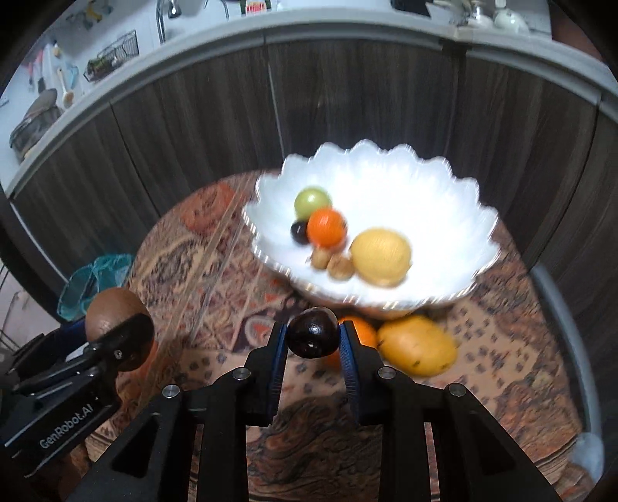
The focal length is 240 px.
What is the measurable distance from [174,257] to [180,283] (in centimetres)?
5.4

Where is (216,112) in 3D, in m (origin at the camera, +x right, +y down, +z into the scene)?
(-0.213, -0.340, 0.411)

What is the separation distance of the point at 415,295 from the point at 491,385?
4.87 inches

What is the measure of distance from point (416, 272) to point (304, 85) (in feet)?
1.430

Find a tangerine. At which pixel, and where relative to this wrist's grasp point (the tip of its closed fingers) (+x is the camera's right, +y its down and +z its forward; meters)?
[326, 227], offset (0.014, -0.077, 0.117)

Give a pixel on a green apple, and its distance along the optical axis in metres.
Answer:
[312, 202], 0.274 metres

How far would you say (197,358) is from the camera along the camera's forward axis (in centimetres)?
20.3

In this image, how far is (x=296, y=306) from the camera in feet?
0.787

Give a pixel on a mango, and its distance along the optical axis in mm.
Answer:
(419, 346), 166 mm

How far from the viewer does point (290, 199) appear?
1.006ft

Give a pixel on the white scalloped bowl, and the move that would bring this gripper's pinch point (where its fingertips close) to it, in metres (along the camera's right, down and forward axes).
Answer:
(444,216), offset (0.171, -0.101, 0.143)

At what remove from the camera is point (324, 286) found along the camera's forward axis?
0.775ft

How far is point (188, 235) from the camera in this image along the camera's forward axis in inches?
12.82

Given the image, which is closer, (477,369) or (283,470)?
(283,470)

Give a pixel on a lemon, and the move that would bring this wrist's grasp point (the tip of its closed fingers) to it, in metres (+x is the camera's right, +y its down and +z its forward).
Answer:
[381, 255], offset (0.060, -0.046, 0.078)

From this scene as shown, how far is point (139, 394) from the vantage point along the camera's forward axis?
0.173 m

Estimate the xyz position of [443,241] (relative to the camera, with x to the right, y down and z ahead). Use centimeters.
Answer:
(16.0, -3.0, 25.9)

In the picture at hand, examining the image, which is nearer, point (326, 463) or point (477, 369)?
point (326, 463)

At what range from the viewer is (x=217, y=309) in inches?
9.45

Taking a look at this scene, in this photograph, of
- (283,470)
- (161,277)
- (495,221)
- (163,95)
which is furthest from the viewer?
(163,95)

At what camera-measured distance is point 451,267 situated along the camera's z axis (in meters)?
0.227

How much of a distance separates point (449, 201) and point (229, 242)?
11.88 inches

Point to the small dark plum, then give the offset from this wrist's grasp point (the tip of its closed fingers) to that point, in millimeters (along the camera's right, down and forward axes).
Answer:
[313,332], offset (-1, -4, -17)
